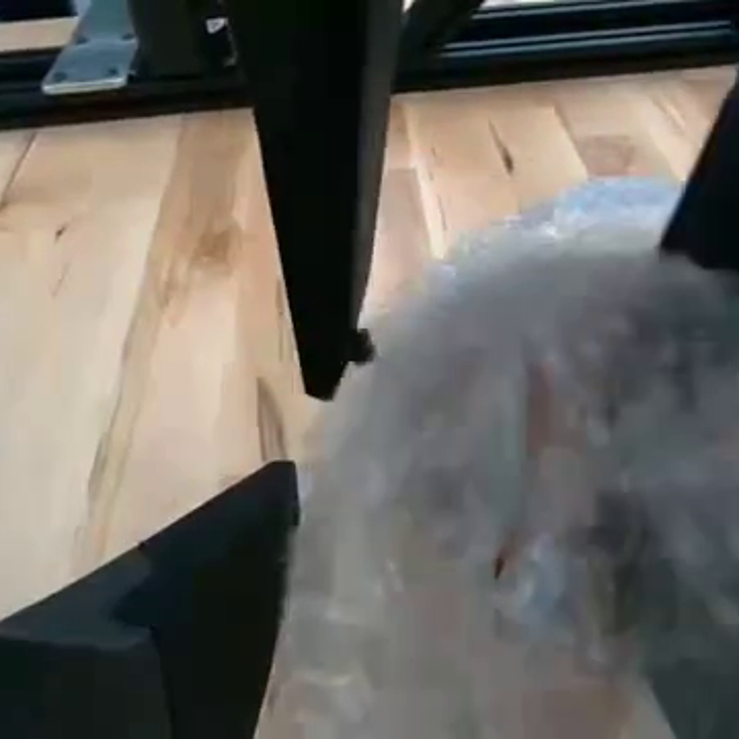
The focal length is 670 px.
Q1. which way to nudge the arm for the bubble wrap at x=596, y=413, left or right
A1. right

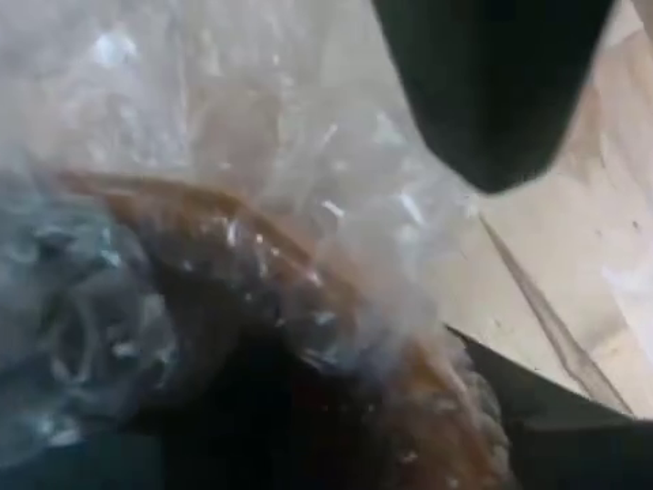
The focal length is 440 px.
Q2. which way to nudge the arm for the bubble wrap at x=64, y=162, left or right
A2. left

